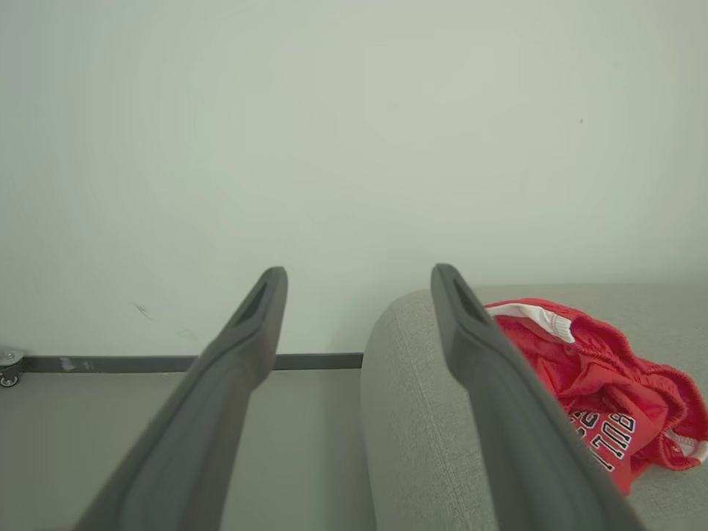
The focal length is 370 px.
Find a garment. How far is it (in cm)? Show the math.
Pixel: (613, 391)
Endpoints: (560, 304), (682, 470)
Size in the image = √((682 - 560)² + (470 - 304)²) = 206 px
Physical size ≈ 15.8 cm
Depth = focal length × physical size / size in the image = 370 × 15.8 / 206 = 28.4 cm
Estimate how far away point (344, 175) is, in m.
0.675
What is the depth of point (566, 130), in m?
0.641
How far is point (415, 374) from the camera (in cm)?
43.9
